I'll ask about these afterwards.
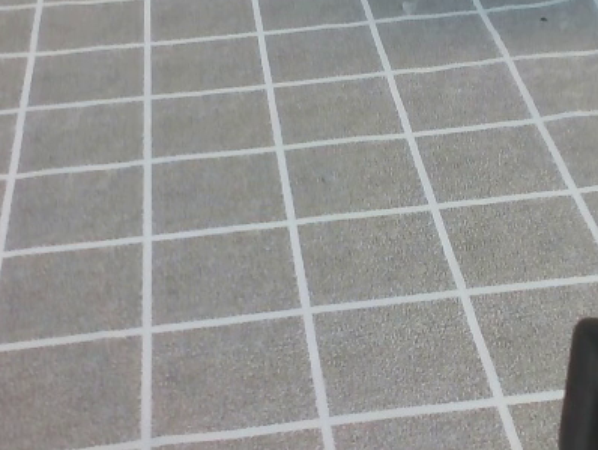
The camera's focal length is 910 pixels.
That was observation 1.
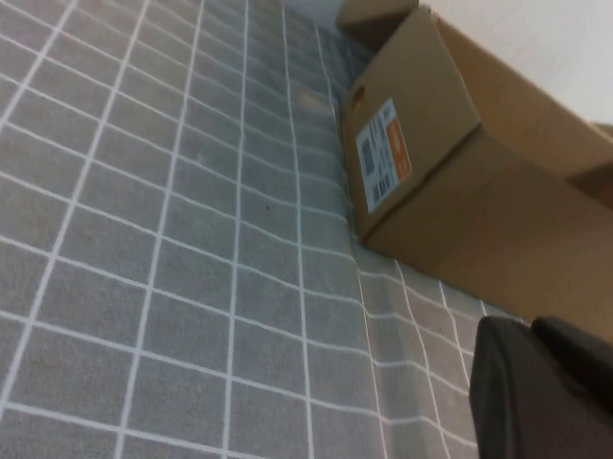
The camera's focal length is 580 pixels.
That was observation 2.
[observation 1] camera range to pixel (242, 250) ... 0.292 meters
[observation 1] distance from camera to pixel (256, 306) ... 0.275 meters
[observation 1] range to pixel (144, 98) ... 0.352 meters
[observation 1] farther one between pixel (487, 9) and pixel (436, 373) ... Pixel (487, 9)
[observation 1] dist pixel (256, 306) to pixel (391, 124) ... 0.098 meters
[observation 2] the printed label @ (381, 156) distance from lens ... 0.453 meters
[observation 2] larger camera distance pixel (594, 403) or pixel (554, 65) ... Pixel (554, 65)
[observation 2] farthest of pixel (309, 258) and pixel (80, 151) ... Pixel (309, 258)
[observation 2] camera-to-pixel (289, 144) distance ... 0.473 meters
